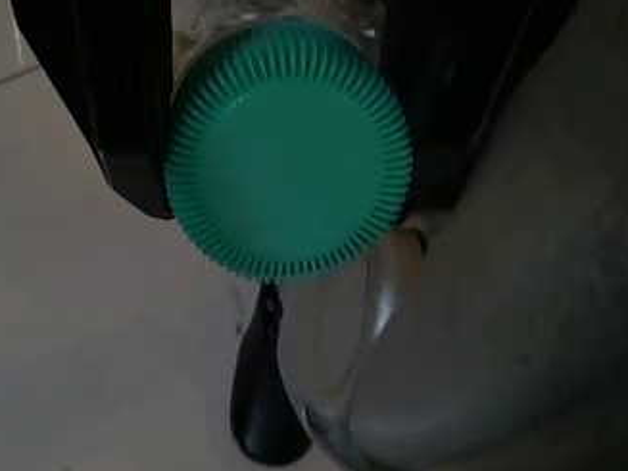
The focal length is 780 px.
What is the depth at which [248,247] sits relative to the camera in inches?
3.80

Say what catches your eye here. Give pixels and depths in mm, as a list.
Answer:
- green ribbed cap (290, 168): 91 mm

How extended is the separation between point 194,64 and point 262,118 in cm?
1.0

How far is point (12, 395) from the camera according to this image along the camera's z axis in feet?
1.869

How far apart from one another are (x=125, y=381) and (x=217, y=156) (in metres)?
0.528

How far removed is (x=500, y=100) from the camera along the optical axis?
0.292 feet

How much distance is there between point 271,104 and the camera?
8.6cm

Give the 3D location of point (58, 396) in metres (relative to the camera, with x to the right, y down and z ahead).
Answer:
(-0.196, 0.124, 0.575)

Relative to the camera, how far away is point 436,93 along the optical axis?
0.087m

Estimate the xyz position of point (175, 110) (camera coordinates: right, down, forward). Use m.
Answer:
(-0.016, -0.014, 0.087)

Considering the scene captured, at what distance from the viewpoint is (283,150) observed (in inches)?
3.52

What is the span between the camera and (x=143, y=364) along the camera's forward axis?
58.8 centimetres

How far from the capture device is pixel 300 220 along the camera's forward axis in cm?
9.5
